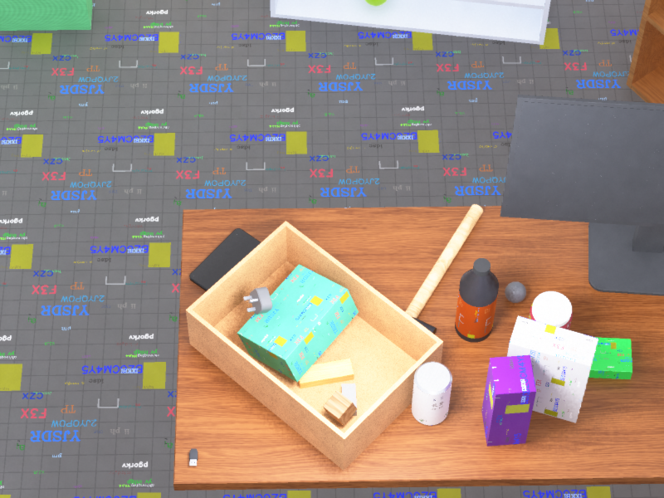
Guess how far the spot at pixel column 622, row 346 is from the lens.
A. 5.76 meters B. 3.21 meters
Answer: B. 3.21 meters
Is it the phone at column 223, row 258 or the spot at pixel column 531, row 17 that's farther from the camera?
A. the spot at pixel column 531, row 17 B. the phone at column 223, row 258
Answer: A. the spot at pixel column 531, row 17
What's the distance to the box at column 612, row 358 from the camera position?
A. 1.87 meters B. 1.09 meters C. 0.64 meters D. 3.19 meters
Answer: D. 3.19 meters
